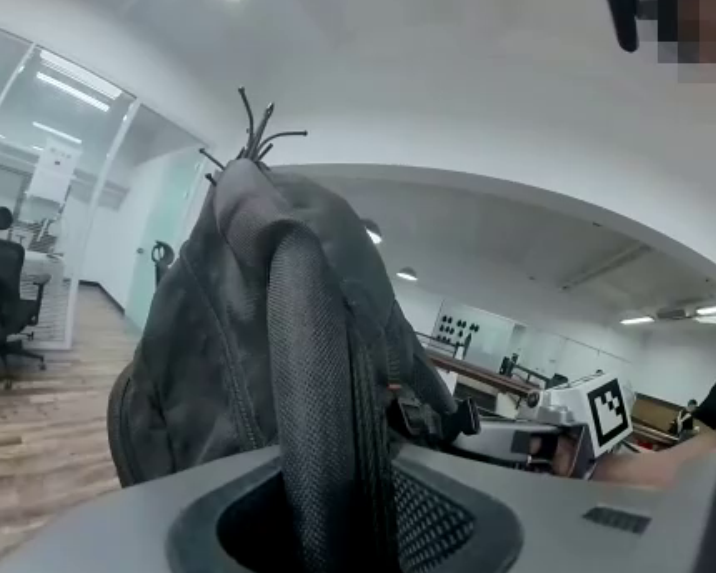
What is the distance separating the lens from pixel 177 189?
2424 mm

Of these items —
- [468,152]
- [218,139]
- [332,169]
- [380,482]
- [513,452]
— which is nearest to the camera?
[380,482]

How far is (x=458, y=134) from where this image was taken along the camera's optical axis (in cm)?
160.7

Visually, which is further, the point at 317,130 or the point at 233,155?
the point at 233,155

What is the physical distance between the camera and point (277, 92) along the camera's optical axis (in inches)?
98.05

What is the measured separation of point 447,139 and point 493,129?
0.333 metres

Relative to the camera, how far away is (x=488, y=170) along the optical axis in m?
1.464

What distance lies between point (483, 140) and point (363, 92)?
1.199 metres

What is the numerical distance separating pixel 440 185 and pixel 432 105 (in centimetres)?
68.4

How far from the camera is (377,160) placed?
1.776 meters

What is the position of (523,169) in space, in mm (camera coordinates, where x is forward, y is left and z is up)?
(1388, -1026, 752)

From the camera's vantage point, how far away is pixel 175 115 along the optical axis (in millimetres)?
1942

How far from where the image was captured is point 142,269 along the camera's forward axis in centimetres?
252.8

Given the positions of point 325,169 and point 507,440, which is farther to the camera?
point 325,169

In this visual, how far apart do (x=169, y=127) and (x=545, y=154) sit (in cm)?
332.1

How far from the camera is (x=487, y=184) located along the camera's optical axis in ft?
4.946

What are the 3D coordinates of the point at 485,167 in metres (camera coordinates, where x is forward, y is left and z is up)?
(1.476, -0.804, 0.768)

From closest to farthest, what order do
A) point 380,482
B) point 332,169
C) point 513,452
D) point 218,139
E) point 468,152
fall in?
point 380,482
point 513,452
point 468,152
point 332,169
point 218,139

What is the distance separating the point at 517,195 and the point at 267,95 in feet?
9.276

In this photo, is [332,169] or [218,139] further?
[218,139]

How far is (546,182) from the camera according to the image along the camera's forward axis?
1317 mm

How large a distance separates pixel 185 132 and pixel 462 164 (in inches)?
102.59

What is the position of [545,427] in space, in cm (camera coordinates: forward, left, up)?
(17.2, -16.6, -11.7)
